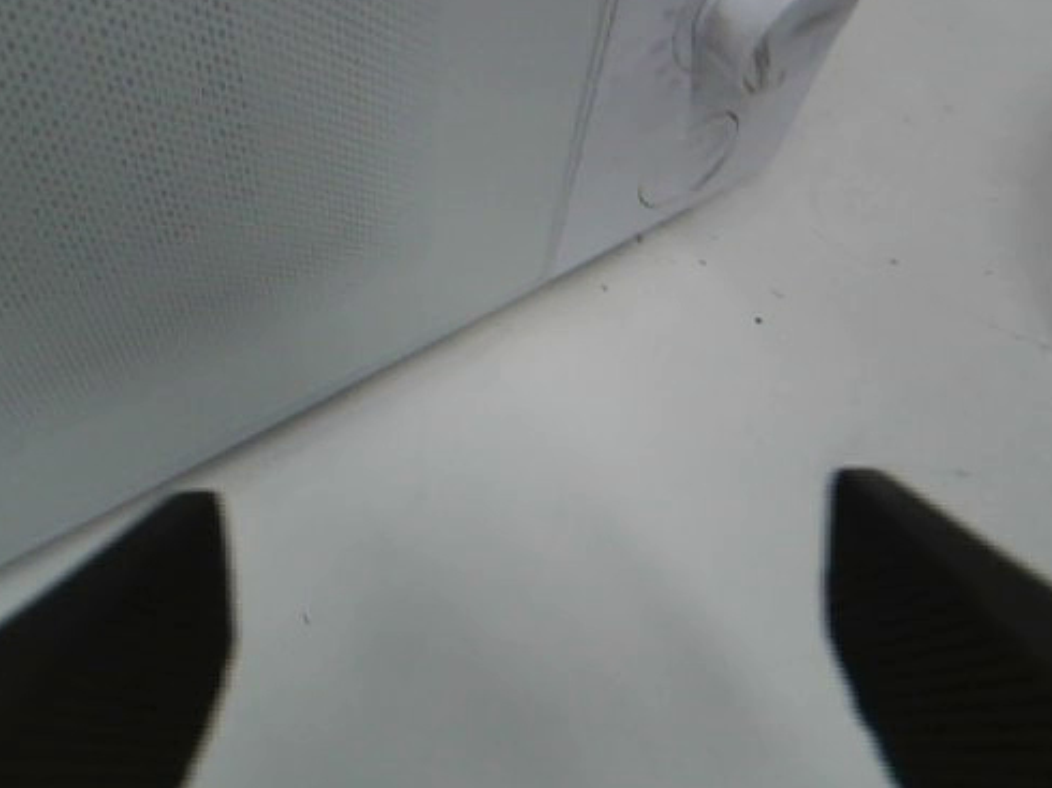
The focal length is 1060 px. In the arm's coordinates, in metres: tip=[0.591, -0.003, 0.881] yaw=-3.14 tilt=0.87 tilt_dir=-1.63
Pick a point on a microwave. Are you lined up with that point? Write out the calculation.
Microwave: pixel (207, 134)
Where the gripper would land if it went straight down: (461, 774)
Offset right in the picture ≈ -0.054 m
Offset up in the picture ≈ 0.090 m
Picture right, in the arm's axes = (cos(yaw), sin(yaw)) = (cos(-3.14), sin(-3.14)) = (-1.000, -0.002)
Picture up, in the arm's axes = (-sin(yaw), cos(yaw)) = (0.002, -1.000)
Move = offset right * picture right + offset up * picture up = -0.054 * (-1.000, -0.002) + 0.090 * (0.002, -1.000) = (0.054, -0.090) m
New position = tip + move = (0.591, -0.003) + (0.054, -0.090) = (0.645, -0.093) m
Length of the move = sqrt(0.054^2 + (-0.090)^2) = 0.105 m
Lined up (within 0.02 m)? 0.105 >= 0.02, so no
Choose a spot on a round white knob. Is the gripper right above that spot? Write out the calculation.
Round white knob: pixel (780, 3)
Where the gripper would land if it went straight down: (461, 774)
Offset right in the picture ≈ 0.059 m
Offset up in the picture ≈ 0.148 m
Picture right, in the arm's axes = (cos(yaw), sin(yaw)) = (cos(-3.14), sin(-3.14)) = (-1.000, -0.002)
Picture up, in the arm's axes = (-sin(yaw), cos(yaw)) = (0.002, -1.000)
Move = offset right * picture right + offset up * picture up = 0.059 * (-1.000, -0.002) + 0.148 * (0.002, -1.000) = (-0.059, -0.148) m
New position = tip + move = (0.591, -0.003) + (-0.059, -0.148) = (0.532, -0.151) m
Length of the move = sqrt((-0.059)^2 + (-0.148)^2) = 0.159 m
Lined up (within 0.02 m)? 0.159 >= 0.02, so no
